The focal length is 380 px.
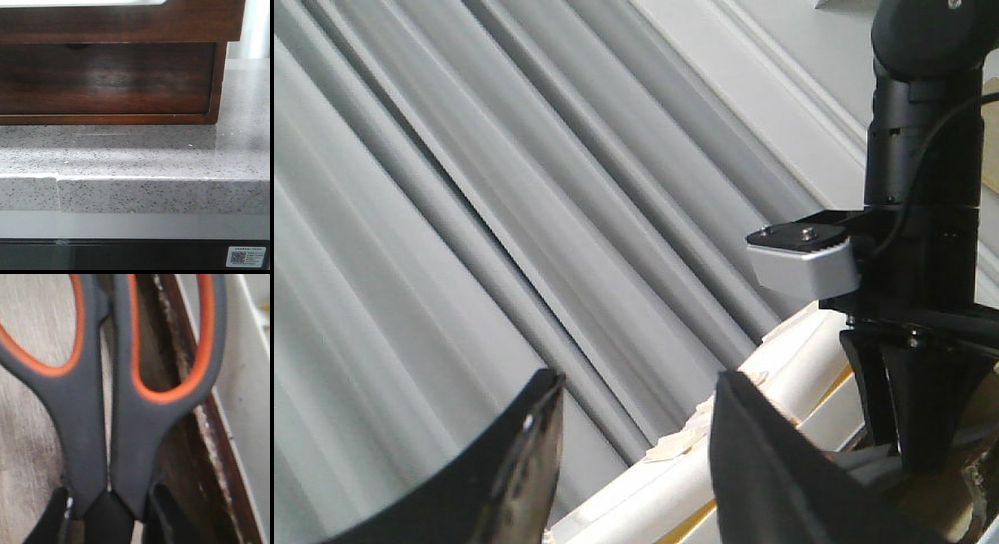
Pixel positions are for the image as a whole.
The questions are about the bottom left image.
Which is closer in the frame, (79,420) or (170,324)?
(79,420)

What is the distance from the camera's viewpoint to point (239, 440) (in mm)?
132

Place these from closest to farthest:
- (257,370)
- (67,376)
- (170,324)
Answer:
(67,376) < (257,370) < (170,324)

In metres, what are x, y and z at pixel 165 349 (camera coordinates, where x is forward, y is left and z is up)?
(0.160, -0.012, 0.025)

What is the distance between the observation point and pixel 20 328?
0.587ft

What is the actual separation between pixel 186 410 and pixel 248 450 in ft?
0.11

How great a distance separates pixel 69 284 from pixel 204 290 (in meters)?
0.11

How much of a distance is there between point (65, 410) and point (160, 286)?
79 mm

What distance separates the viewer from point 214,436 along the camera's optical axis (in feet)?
0.44

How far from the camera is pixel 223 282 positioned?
0.353 ft

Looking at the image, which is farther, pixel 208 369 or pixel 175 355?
pixel 175 355

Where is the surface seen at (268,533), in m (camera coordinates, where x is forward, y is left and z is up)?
(0.126, -0.042, -0.039)

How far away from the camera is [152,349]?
0.17m

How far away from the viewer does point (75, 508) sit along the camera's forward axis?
10.0 centimetres

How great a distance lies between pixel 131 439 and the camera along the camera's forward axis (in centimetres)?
10.8

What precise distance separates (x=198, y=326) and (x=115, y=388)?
50mm

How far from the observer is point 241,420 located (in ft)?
0.43

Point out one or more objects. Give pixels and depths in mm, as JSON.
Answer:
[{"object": "scissors", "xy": [100, 381], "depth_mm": 106}]
